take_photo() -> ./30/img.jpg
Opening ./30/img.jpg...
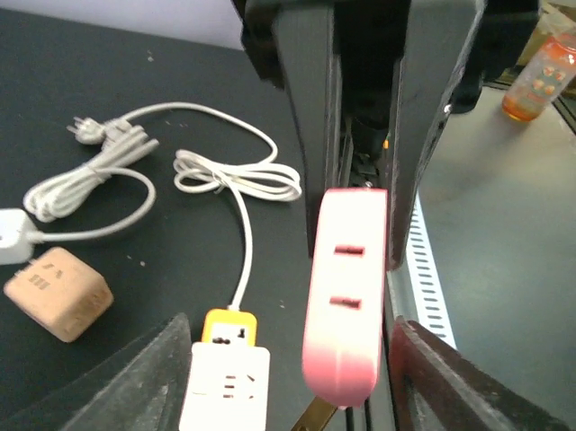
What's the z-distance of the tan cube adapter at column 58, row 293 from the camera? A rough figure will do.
30 centimeters.

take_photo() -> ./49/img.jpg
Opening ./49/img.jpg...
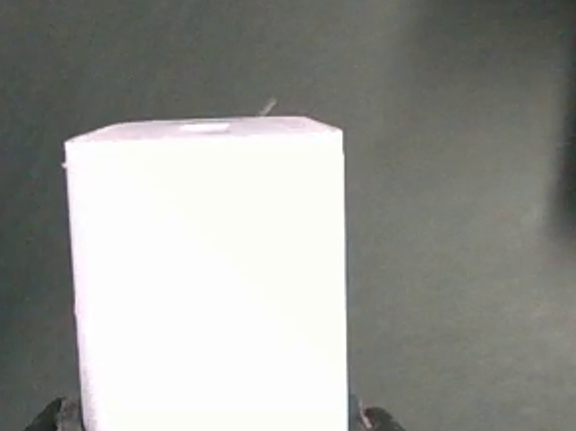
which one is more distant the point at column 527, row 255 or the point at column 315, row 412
The point at column 527, row 255.

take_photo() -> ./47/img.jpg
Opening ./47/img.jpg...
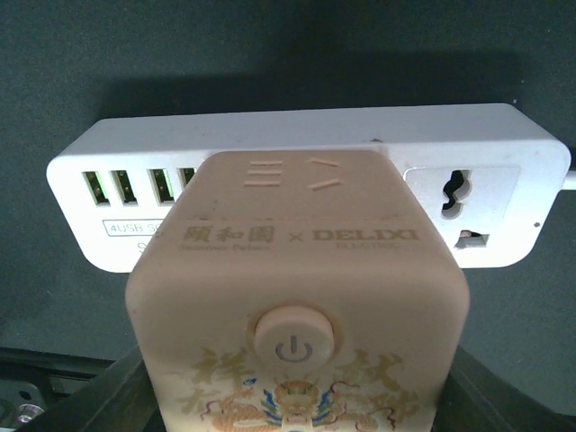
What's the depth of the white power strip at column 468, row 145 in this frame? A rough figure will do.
10 centimeters.

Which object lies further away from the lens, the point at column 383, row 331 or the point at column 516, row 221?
The point at column 516, row 221.

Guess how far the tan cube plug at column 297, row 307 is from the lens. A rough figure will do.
6 centimeters.

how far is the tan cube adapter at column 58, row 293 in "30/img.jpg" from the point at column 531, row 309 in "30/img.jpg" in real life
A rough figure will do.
53 centimeters.

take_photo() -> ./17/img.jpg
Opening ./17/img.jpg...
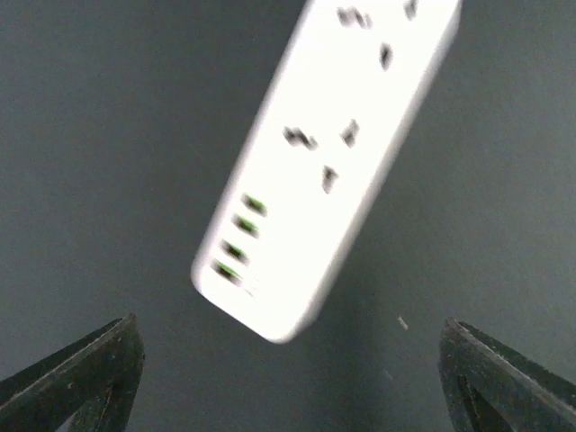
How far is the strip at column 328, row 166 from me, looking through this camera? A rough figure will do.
13 centimeters.

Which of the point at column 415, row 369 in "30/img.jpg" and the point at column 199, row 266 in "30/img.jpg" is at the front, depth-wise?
The point at column 415, row 369 in "30/img.jpg".

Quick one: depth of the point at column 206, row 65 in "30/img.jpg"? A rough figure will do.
65 centimeters.

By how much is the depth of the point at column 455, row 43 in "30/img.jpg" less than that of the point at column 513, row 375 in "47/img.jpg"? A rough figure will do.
12 centimeters.

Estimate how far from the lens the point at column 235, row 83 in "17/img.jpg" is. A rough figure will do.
18 centimeters.

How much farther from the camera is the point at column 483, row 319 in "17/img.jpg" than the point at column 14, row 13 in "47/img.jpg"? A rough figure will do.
3 centimeters.

